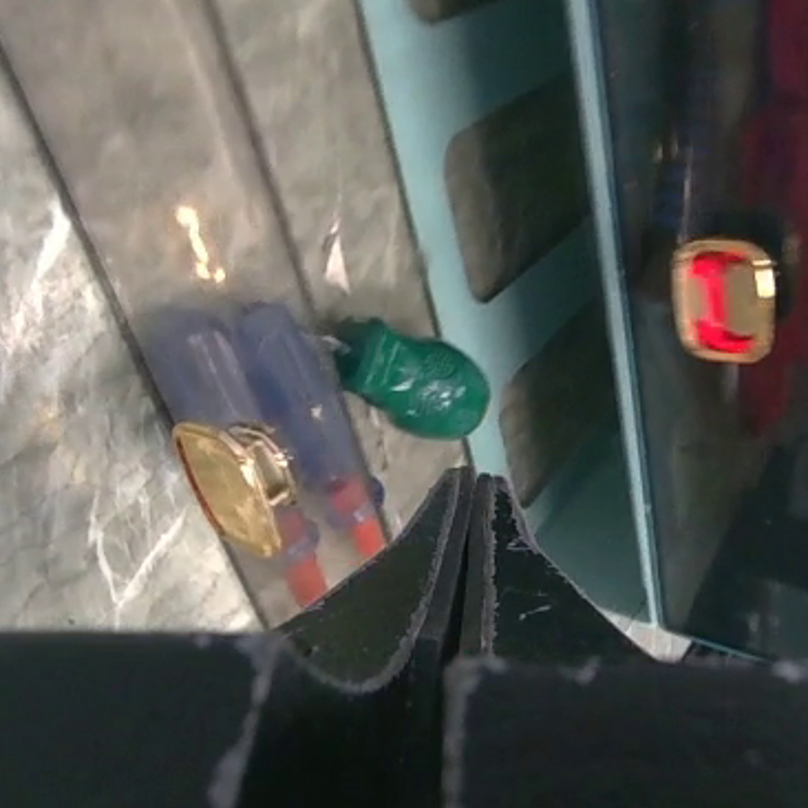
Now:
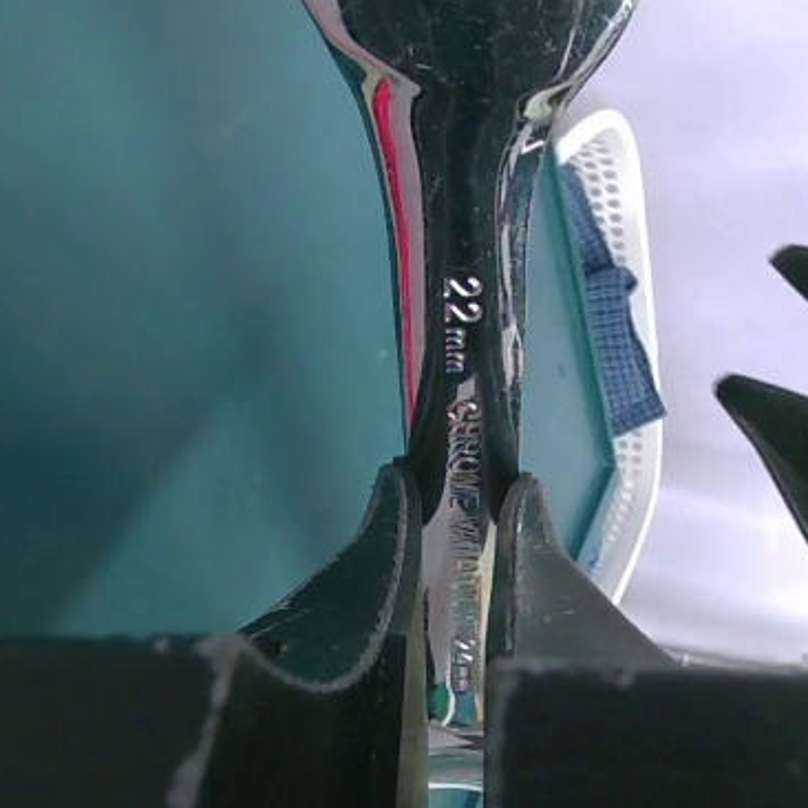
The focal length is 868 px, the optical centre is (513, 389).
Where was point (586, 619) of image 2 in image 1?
on the gripper
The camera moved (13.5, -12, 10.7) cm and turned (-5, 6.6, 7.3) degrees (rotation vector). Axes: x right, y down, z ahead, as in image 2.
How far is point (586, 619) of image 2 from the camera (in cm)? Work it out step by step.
In image 1: it moves with the camera, so can't triangulate
Estimated depth ≈ 8.4 cm
